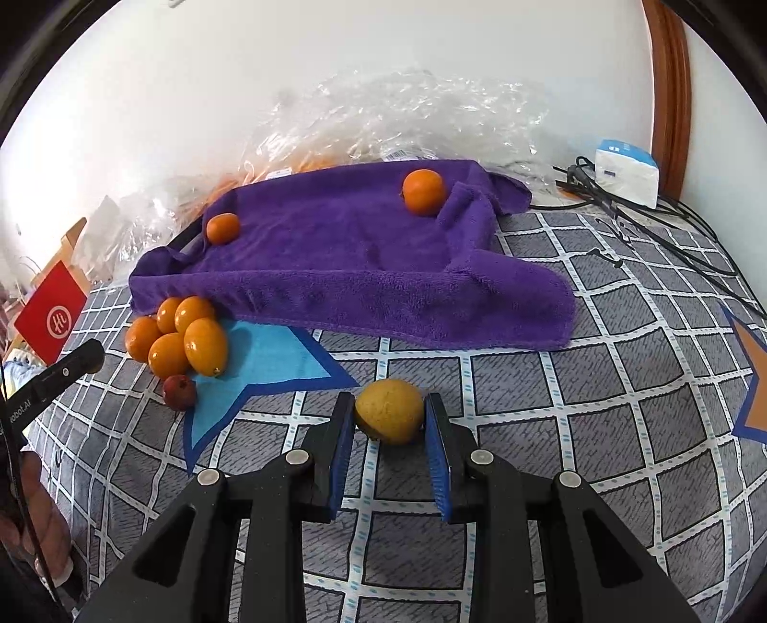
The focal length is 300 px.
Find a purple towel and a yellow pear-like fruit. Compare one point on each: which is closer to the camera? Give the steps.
Purple towel: at (345, 254), depth: about 22.0 cm
Yellow pear-like fruit: at (389, 416), depth: about 10.5 cm
Depths: 10.5 < 22.0
Closer: yellow pear-like fruit
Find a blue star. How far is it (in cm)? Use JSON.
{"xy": [269, 364], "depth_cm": 16.4}
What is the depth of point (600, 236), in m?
0.196
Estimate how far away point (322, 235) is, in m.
0.251
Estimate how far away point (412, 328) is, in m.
0.153
